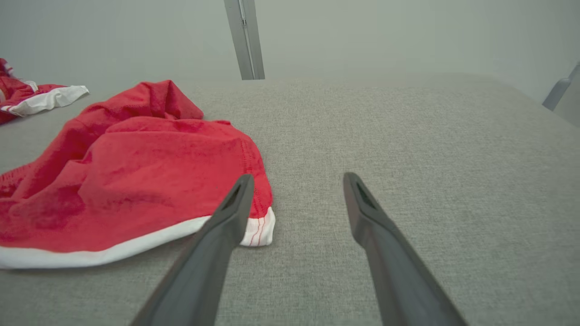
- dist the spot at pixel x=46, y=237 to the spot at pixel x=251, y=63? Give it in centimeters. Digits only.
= 63.7
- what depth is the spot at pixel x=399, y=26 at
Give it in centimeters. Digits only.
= 59.9
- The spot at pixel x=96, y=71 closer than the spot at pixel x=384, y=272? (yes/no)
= no
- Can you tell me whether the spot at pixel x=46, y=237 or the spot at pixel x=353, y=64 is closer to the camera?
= spot at pixel x=46, y=237
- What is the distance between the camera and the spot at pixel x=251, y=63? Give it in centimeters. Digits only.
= 68.7
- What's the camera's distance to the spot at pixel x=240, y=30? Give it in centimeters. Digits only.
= 62.6
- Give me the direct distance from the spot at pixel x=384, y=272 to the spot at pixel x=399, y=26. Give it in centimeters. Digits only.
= 71.8
